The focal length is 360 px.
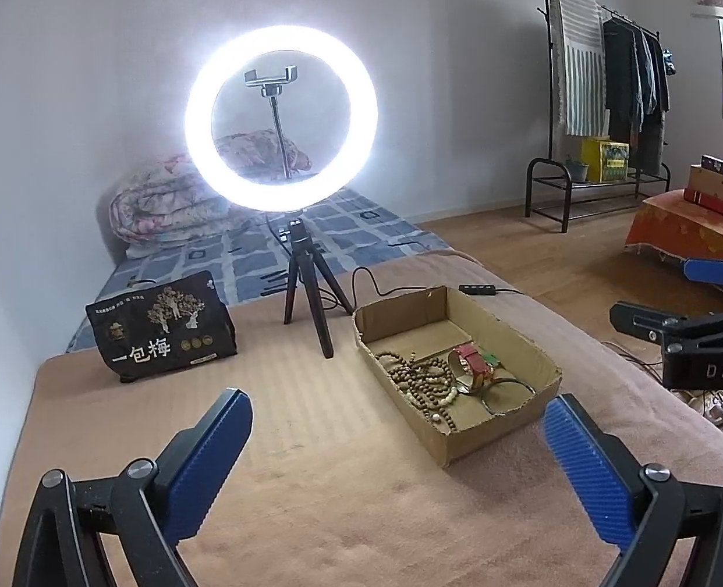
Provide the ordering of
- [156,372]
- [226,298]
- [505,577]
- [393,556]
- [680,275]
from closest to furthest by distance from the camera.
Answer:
1. [505,577]
2. [393,556]
3. [156,372]
4. [226,298]
5. [680,275]

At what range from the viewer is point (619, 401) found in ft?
1.178

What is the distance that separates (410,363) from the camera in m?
0.483

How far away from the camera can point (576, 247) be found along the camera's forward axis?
5.091 ft

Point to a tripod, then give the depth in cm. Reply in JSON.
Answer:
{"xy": [318, 312], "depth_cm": 53.5}

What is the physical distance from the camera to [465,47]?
5.337 ft

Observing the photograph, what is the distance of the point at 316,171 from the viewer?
1.537 feet

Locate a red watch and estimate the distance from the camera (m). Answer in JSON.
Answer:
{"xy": [475, 365], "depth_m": 0.394}

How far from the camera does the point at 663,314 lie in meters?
0.133

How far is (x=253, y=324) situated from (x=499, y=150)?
77.33 inches

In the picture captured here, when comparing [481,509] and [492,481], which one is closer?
[481,509]

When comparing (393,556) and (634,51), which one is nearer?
(393,556)

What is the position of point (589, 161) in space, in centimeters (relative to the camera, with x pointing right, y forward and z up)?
(139.9, 178.7, 83.0)

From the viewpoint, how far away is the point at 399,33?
149.9cm

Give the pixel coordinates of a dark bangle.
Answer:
(510, 394)

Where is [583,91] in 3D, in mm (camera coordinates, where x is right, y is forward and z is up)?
(1252, 1532, 1184)

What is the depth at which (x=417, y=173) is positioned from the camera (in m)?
1.899

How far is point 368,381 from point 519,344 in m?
0.205

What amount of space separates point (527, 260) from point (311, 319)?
1.205 meters

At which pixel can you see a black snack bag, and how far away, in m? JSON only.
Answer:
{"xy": [160, 327], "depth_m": 0.501}

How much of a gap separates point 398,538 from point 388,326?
323 mm

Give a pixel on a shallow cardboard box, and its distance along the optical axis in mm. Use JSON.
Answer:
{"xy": [487, 431], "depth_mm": 321}
